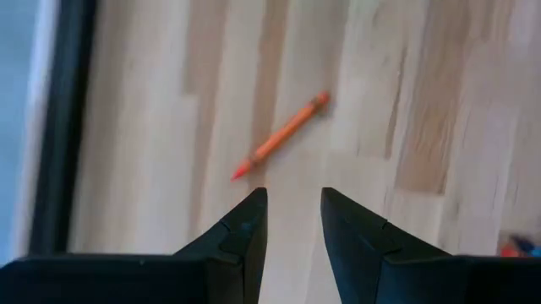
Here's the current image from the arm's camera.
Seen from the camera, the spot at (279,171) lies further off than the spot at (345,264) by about 12.3 cm.
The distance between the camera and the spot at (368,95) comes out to 19.9 cm.
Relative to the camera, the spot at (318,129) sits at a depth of 20.1 cm.
